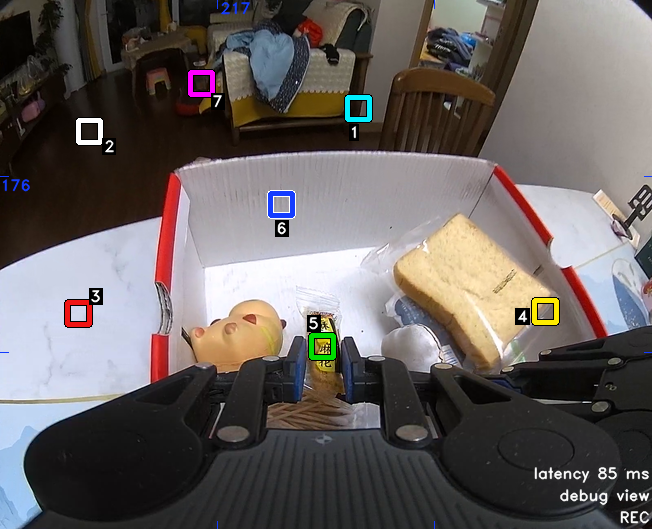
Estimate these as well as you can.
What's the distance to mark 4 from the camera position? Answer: 0.204 metres
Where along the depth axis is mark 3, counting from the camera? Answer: 0.220 metres
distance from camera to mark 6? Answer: 0.232 metres
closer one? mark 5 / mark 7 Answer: mark 5
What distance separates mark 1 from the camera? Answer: 1.669 metres
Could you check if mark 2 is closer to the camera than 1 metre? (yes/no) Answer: no
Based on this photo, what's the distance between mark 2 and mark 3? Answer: 2.526 metres
